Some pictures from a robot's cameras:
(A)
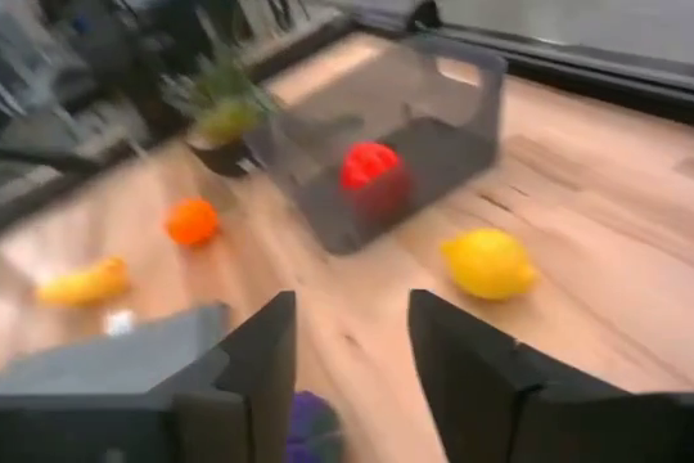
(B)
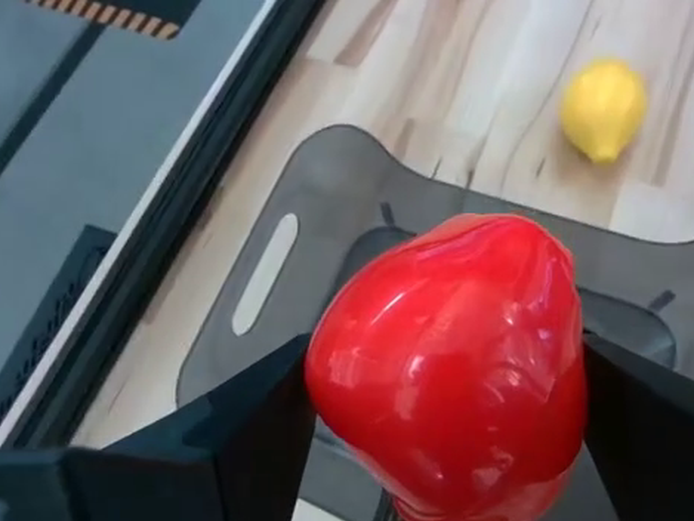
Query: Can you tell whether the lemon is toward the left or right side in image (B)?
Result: right
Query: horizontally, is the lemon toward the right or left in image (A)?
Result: right
